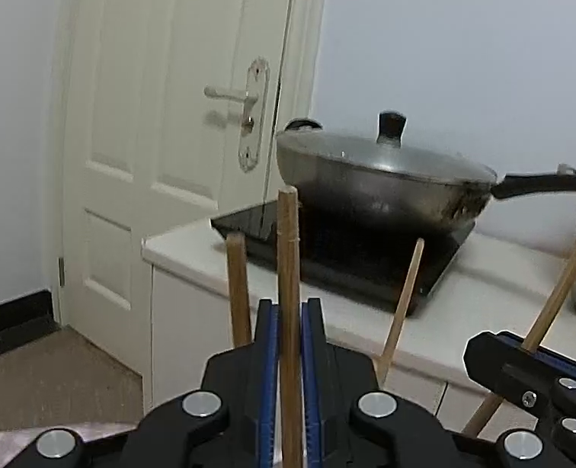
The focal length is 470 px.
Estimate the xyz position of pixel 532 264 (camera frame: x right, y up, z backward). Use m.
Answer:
(0.403, -0.056, -0.704)

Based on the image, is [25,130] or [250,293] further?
[25,130]

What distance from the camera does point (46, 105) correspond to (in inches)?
56.36

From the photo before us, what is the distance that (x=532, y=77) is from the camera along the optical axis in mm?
726

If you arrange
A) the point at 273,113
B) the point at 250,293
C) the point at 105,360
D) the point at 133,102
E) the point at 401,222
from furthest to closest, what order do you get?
the point at 105,360, the point at 133,102, the point at 273,113, the point at 401,222, the point at 250,293

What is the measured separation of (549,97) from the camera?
0.719 meters

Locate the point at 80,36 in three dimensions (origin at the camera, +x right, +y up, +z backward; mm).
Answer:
(-665, 615, -1302)

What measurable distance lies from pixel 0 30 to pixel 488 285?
1.501 metres

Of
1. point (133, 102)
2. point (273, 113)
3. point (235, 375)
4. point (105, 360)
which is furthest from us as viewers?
point (105, 360)

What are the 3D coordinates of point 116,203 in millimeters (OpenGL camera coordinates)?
(-512, 85, -1348)

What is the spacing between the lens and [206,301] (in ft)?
1.775

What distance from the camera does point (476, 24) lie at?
0.752 m

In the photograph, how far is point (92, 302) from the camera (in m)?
1.527

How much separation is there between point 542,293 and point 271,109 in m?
0.671

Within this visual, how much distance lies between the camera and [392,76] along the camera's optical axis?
2.813ft

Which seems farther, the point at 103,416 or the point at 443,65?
the point at 103,416

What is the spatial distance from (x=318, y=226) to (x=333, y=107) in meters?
0.405

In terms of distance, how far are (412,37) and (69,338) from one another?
1.512 m

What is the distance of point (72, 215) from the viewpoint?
1481mm

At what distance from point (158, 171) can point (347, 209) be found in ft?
2.629

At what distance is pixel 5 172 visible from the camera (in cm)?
137.7

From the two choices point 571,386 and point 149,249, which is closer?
point 571,386

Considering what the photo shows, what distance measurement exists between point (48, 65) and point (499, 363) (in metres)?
1.645
